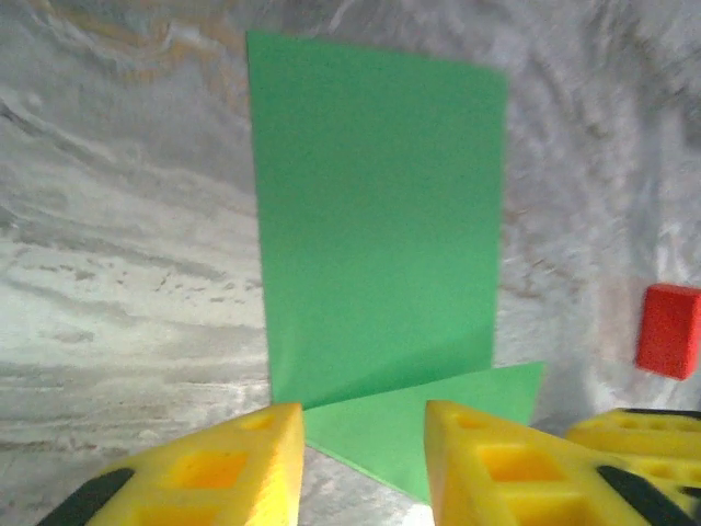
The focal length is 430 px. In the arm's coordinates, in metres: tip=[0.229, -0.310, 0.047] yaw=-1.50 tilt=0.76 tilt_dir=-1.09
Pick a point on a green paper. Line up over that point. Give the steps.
Green paper: at (378, 147)
Where the gripper would land: (283, 377)
Gap right in the picture ≈ 0.033 m
Gap up in the picture ≈ 0.063 m
Picture right, in the arm's axes = (cos(yaw), sin(yaw)) = (cos(-1.50), sin(-1.50)) = (0.071, -0.997)
Picture up, in the arm's axes = (-sin(yaw), cos(yaw)) = (0.997, 0.071)
Move = gap right × picture right + gap up × picture up = 0.033 × (0.071, -0.997) + 0.063 × (0.997, 0.071) = (0.065, -0.028) m
New position = tip + move = (0.229, -0.310) + (0.065, -0.028) = (0.294, -0.338) m
Distance to move = √(0.065² + (-0.028)²) = 0.071 m
Already lined up (within 0.02 m)? 0.071 ≥ 0.02, so no
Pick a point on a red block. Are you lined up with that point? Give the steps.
Red block: at (670, 329)
Where the gripper would land: (283, 377)
Gap right in the picture ≈ 0.286 m
Gap up in the picture ≈ -0.043 m, ignoring height (the point only appears above the landing spot because of the viewpoint)
Picture right, in the arm's axes = (cos(yaw), sin(yaw)) = (cos(-1.50), sin(-1.50)) = (0.071, -0.997)
Picture up, in the arm's axes = (-sin(yaw), cos(yaw)) = (0.997, 0.071)
Move = gap right × picture right + gap up × picture up = 0.286 × (0.071, -0.997) + (-0.043) × (0.997, 0.071) = (-0.023, -0.288) m
New position = tip + move = (0.229, -0.310) + (-0.023, -0.288) = (0.206, -0.598) m
Distance to move = √((-0.023)² + (-0.288)²) = 0.289 m
Lined up (within 0.02 m)? 0.289 ≥ 0.02, so no
